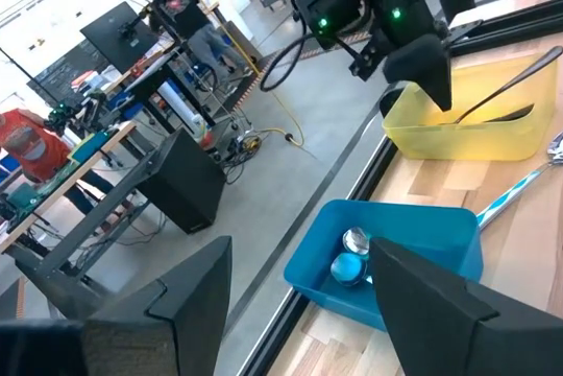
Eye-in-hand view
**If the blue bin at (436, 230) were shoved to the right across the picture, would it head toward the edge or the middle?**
the edge

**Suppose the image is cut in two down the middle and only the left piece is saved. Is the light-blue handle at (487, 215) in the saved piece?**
no

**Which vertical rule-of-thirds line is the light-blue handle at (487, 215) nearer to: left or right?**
right

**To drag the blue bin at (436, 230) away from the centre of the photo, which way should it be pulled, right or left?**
right

